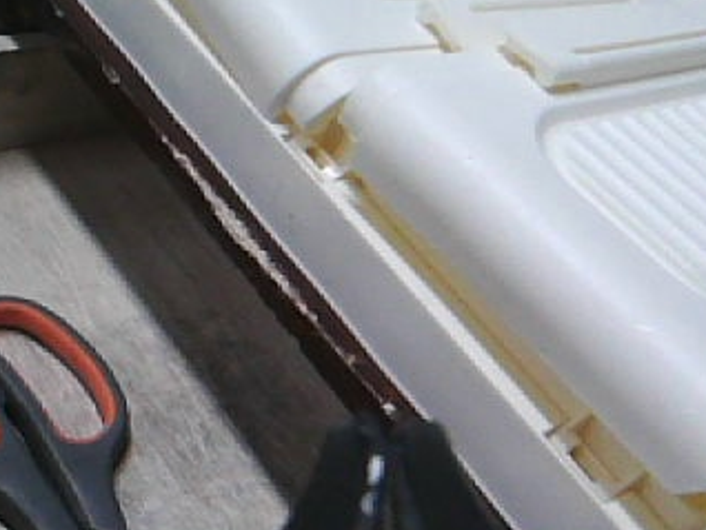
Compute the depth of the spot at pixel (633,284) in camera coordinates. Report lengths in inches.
About 10.2 in.
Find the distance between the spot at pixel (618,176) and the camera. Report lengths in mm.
I'd estimate 296 mm.
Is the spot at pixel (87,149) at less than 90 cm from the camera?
yes
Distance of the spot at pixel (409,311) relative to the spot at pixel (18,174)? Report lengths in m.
About 0.208 m.
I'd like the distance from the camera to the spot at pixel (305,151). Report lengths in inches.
It's about 12.6 in away.
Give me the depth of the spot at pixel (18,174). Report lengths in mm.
About 433 mm from the camera.
